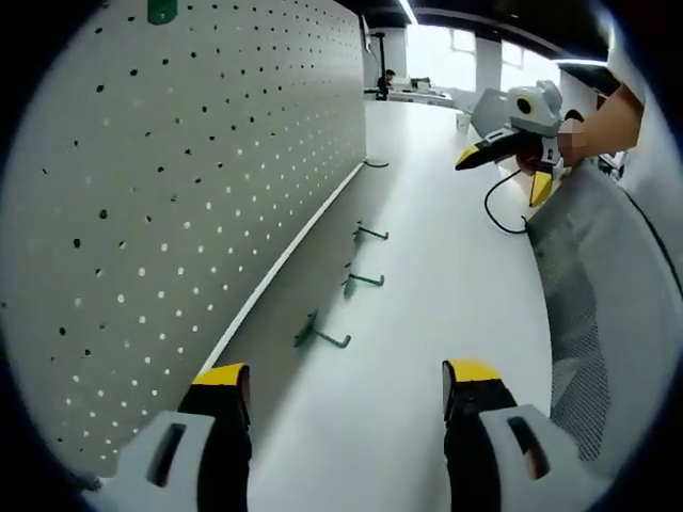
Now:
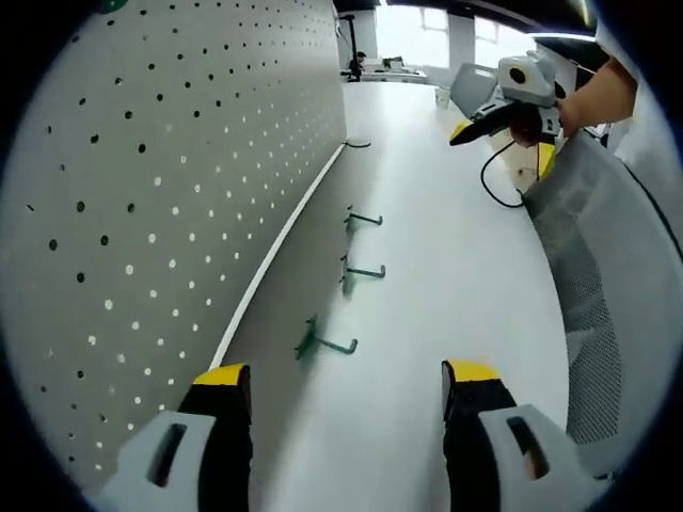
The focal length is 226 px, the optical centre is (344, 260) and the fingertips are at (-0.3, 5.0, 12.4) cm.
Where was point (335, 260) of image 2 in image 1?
[340, 267]
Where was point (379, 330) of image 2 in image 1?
[375, 330]
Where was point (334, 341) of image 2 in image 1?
[331, 335]
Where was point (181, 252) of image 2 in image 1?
[190, 260]
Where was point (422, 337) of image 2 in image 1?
[412, 341]
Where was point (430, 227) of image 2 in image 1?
[432, 245]
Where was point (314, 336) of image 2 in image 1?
[313, 329]
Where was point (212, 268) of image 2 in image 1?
[217, 277]
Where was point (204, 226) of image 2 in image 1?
[213, 239]
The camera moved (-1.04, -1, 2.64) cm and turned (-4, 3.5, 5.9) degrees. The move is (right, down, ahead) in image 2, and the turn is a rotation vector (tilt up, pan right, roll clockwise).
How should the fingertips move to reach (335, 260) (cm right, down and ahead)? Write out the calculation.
In image 1: (340, 267)
Lens distortion: small
With the camera's turn undone = (340, 267) rotated by (4, -3.5, -5.9) degrees = (326, 252)
Shift in x = 326 - 335 = -9 px, too small to triangulate
Depth ≈ 24.4 cm
Right of the camera = (x - centre x) * depth / focal length = (335 - 344) * 24.4 / 226 = -1.0 cm
Down from the camera = (y - centre y) * depth / focal length = (260 - 260) * 24.4 / 226 = 0.0 cm
Offset = (right, down, depth) - fingertips = (-1.0, 0.0, 24.4) - (-0.3, 5.0, 12.4) = (-0.7, -5.0, 12.0) cm
If I closed now, would that point be between the fingertips? no
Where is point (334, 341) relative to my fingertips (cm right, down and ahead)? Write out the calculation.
In image 1: (331, 335)
Lens distortion: small
With the camera's turn undone = (331, 335) rotated by (4, -3.5, -5.9) degrees = (324, 320)
Shift in y = 320 - 341 = -21 px
Pixels from centre = 320 - 260 = 60 px
Depth = (focal length * move down - pixels from centre * move ahead) / shift = (226 * (-1) - 60 * 2.64) / (-21) = (-226 - 158.4) / (-21) = -384.4 / (-21) = 18.3 cm
Right of the camera ≈ -0.8 cm
Down from the camera ≈ 6.9 cm
Offset = (right, down, depth) - fingertips = (-0.8, 6.9, 18.3) - (-0.3, 5.0, 12.4) = (-0.5, 1.9, 5.9) cm
If I closed now, would that point be between the fingertips? no
